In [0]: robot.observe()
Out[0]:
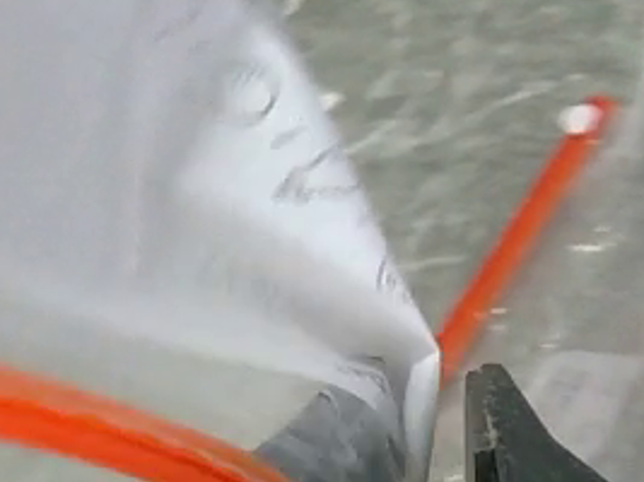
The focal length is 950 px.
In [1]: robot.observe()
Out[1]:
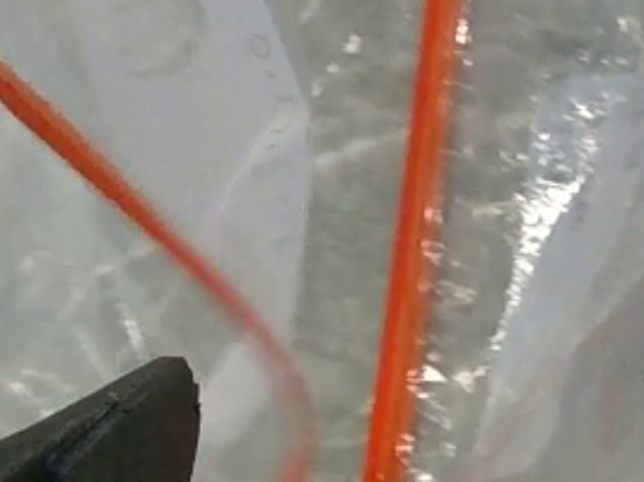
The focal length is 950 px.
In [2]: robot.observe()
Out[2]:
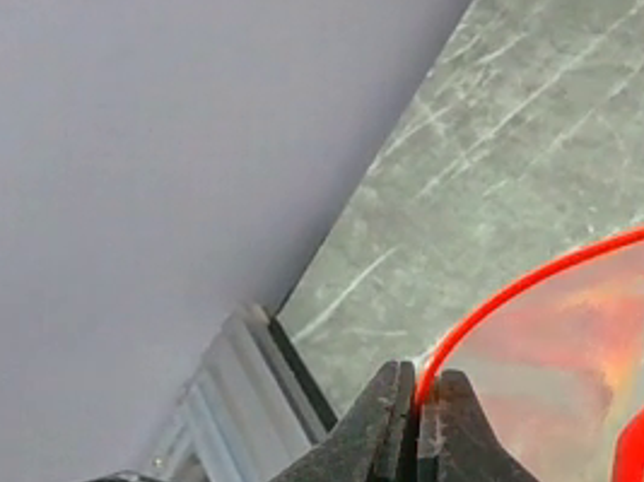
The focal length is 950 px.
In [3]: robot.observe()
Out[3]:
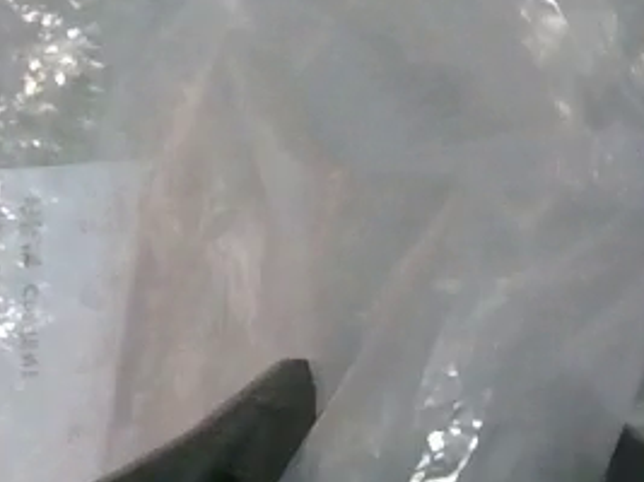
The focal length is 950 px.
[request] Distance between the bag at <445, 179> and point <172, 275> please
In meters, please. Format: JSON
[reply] {"result_m": 0.074}
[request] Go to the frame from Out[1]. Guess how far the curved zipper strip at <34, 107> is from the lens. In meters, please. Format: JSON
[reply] {"result_m": 0.381}
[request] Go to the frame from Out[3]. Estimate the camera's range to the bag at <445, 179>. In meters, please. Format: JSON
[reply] {"result_m": 0.236}
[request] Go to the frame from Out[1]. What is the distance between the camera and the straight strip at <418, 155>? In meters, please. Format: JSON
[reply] {"result_m": 0.320}
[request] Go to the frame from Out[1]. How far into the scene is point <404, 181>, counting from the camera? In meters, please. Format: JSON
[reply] {"result_m": 0.319}
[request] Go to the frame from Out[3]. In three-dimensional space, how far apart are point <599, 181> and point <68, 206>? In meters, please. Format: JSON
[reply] {"result_m": 0.137}
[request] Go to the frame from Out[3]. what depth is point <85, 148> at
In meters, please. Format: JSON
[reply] {"result_m": 0.258}
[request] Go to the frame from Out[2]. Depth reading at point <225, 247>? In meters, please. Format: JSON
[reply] {"result_m": 0.666}
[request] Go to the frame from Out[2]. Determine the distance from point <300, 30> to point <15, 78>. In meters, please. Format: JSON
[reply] {"result_m": 0.166}
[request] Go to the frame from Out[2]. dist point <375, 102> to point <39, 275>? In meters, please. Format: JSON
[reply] {"result_m": 0.242}
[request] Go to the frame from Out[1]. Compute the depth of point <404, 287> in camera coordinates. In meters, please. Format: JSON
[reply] {"result_m": 0.309}
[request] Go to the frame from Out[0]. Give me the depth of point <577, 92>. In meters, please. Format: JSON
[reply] {"result_m": 0.425}
